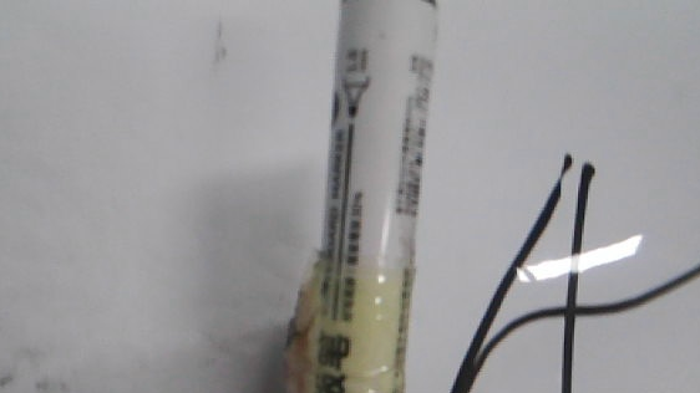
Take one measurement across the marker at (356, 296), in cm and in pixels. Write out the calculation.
True size ~ 1.8 cm
Opposite edges: (301, 291), (410, 301)
Apparent size = sqrt((410 - 301)**2 + (301 - 291)**2) = 109 px
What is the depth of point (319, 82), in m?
0.15
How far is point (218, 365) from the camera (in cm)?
14.8
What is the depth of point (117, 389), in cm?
14.0
